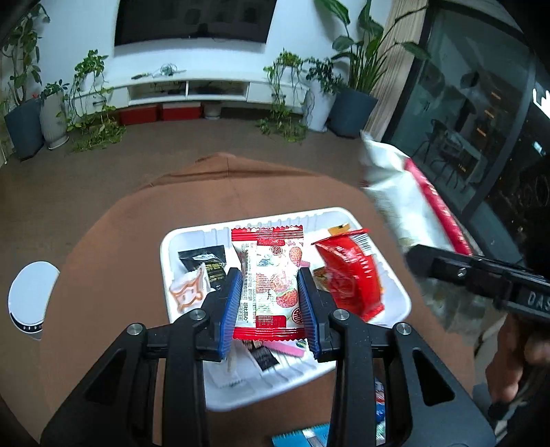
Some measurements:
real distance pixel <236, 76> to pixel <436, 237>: 1.79 meters
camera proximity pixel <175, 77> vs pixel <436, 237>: Pixel <436, 237>
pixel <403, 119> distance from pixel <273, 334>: 2.92 meters
